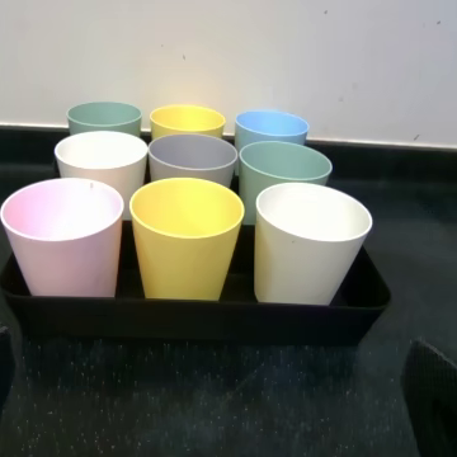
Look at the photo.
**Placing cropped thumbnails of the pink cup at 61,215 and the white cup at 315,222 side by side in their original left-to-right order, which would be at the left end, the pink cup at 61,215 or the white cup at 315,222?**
the pink cup

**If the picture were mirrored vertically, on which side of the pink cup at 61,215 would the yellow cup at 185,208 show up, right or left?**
right

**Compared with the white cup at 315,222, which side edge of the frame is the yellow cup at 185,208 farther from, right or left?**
right

